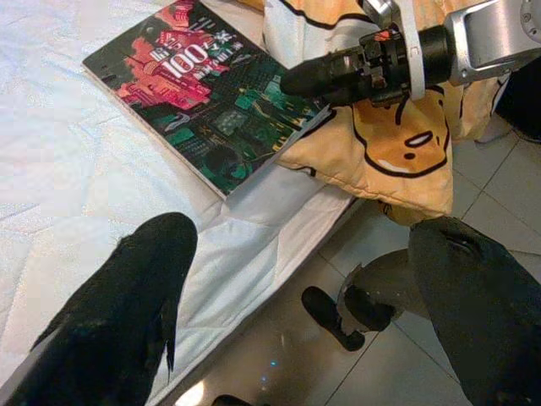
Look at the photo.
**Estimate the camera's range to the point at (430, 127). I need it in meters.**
Approximately 0.381 m.

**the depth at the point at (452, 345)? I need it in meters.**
About 0.078 m.

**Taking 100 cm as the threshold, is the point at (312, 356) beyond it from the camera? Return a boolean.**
false

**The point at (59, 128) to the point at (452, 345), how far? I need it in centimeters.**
Looks like 34.2 cm.

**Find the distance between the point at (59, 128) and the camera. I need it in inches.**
The point at (59, 128) sits about 12.2 in away.

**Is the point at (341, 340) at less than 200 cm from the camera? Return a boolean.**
true

